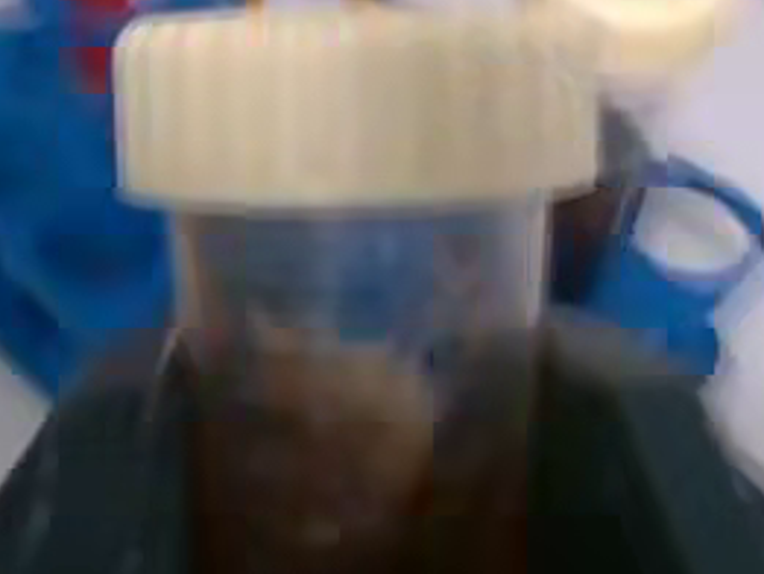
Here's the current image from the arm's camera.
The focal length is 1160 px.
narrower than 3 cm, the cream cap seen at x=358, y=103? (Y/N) Y
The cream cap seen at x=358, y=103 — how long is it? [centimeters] The actual length of the cream cap seen at x=358, y=103 is close to 3.3 cm.
